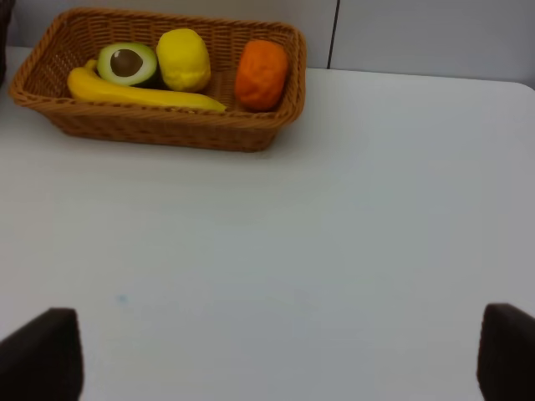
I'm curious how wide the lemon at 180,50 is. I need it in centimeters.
5.4cm.

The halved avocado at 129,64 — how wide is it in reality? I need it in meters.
0.069m.

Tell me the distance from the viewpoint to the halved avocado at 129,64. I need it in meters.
0.559m.

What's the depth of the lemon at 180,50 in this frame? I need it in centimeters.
55.2cm.

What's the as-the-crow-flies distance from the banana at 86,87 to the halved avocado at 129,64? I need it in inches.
2.1in.

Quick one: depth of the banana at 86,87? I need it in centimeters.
54.2cm.

